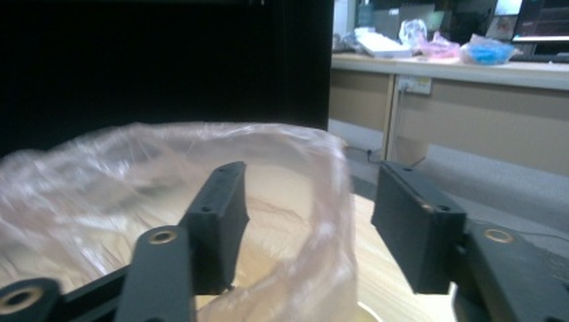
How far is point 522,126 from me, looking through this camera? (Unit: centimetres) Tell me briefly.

The distance between the lens and point 522,126 is 129.0 cm.

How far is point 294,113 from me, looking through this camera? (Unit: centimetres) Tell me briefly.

The distance between the lens and point 294,113 is 139.4 cm.

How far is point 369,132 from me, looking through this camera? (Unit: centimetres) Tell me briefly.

The distance between the lens and point 369,132 is 242.6 cm.

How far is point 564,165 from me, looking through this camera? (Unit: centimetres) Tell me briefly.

The distance between the lens and point 564,165 is 124.2 cm.

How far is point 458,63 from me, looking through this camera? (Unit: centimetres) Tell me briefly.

The distance between the lens and point 458,63 is 139.7 cm.

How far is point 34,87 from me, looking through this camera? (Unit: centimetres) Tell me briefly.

The distance between the lens and point 34,87 is 70.6 cm.

